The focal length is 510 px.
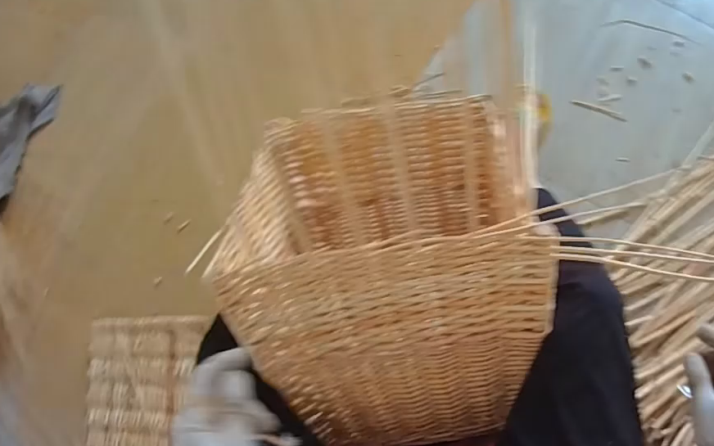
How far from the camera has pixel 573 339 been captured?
0.460 meters

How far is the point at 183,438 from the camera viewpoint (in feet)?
1.168

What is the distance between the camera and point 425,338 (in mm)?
505

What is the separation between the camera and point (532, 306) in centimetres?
47.0

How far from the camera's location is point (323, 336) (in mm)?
513

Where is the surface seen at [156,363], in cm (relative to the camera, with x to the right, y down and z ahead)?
(-40.9, 25.7, 92.2)

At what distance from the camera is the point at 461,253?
43.2 cm

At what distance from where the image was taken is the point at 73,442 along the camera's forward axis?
0.894 meters

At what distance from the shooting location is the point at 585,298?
0.470 m

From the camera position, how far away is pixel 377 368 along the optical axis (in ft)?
1.776
